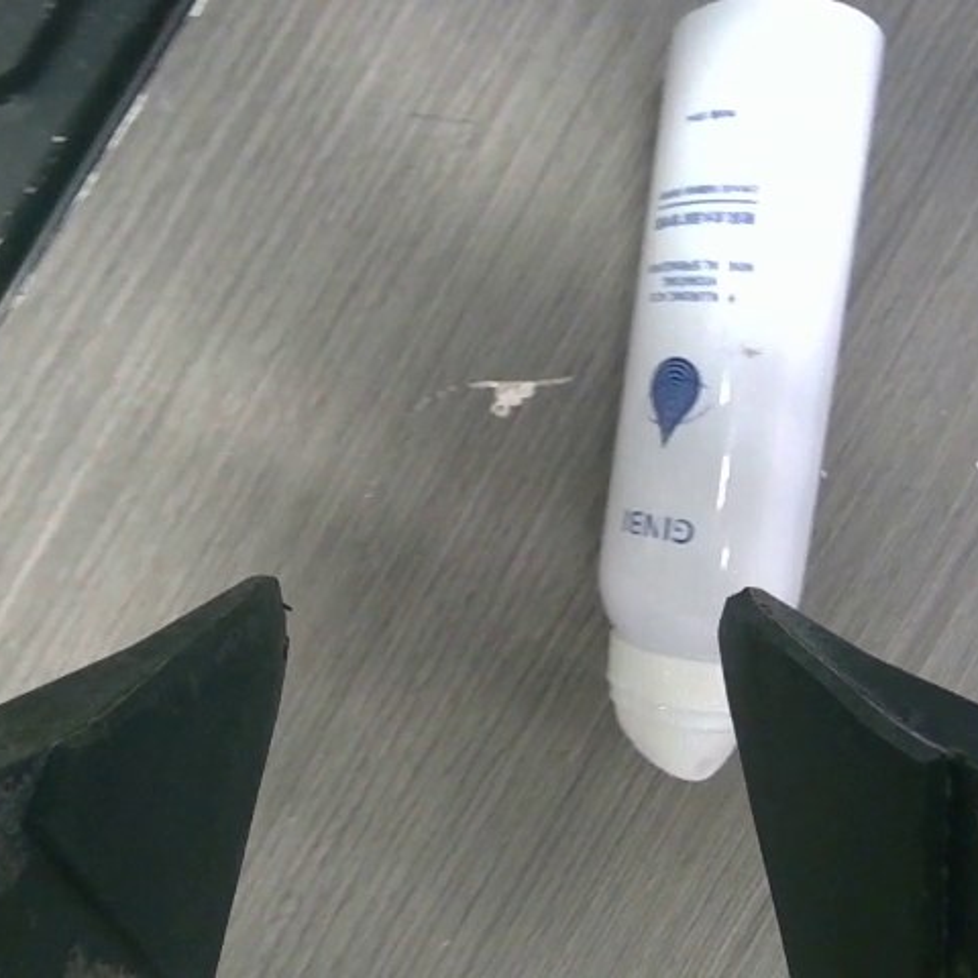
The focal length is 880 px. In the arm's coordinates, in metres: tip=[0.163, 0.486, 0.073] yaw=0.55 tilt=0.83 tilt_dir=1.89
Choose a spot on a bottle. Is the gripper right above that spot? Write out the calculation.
Bottle: pixel (777, 60)
Going straight down, the gripper lands at: (443, 561)
Gap right in the image ≈ 0.057 m
Gap up in the image ≈ 0.100 m
Image right, in the arm's axes = (cos(yaw), sin(yaw)) = (cos(0.55), sin(0.55)) = (0.853, 0.523)
Image up, in the arm's axes = (-sin(yaw), cos(yaw)) = (-0.523, 0.853)
Move = gap right × image right + gap up × image up = 0.057 × (0.853, 0.523) + 0.100 × (-0.523, 0.853) = (-0.004, 0.115) m
New position = tip + move = (0.163, 0.486) + (-0.004, 0.115) = (0.159, 0.601) m
Length of the move = √((-0.004)² + 0.115²) = 0.115 m
Lined up (within 0.02 m)? 0.115 ≥ 0.02, so no
